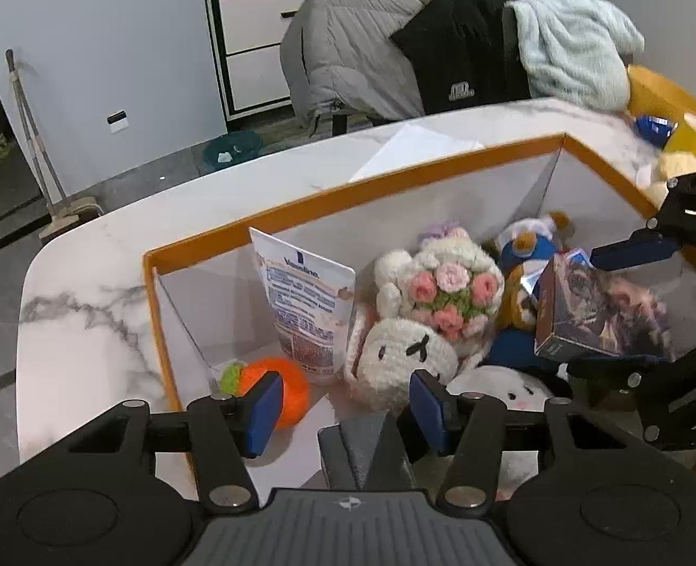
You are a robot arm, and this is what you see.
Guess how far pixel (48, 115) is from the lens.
Looking through the camera, pixel (48, 115) is about 1.173 m away.
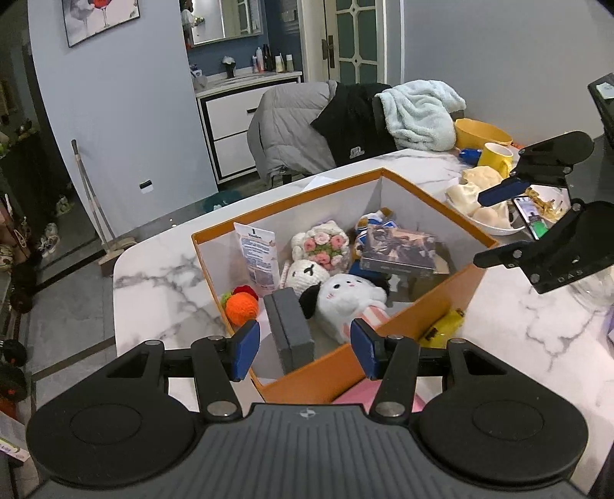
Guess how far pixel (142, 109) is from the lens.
Looking through the camera, pixel (142, 109) is about 1.323 m away.
